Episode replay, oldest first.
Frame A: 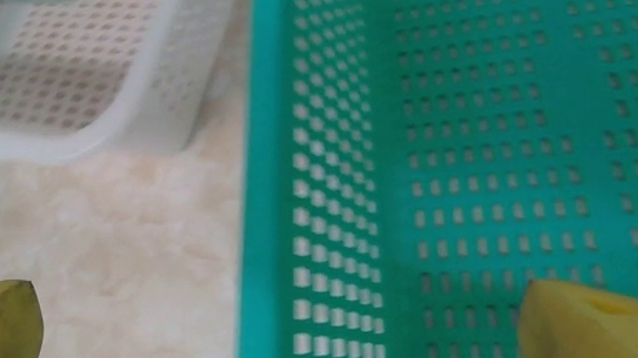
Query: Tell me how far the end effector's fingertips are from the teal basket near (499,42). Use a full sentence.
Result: The distance from the fingertips to the teal basket near (499,42) is 239 mm.
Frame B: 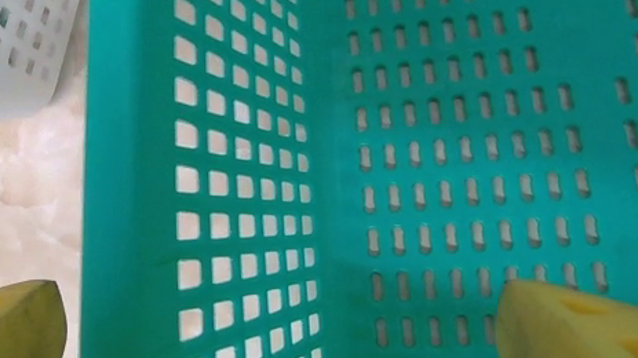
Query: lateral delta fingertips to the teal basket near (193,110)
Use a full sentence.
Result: The off-center distance of the teal basket near (193,110) from the gripper centerline is 21 mm left.
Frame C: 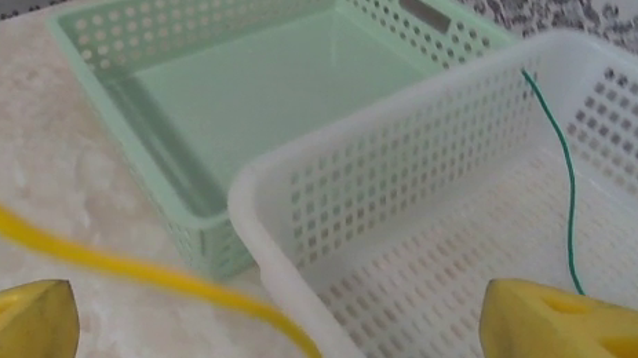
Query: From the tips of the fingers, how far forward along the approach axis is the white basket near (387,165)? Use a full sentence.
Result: Measured along the approach axis, the fingertips are short of the white basket near (387,165) by 240 mm.
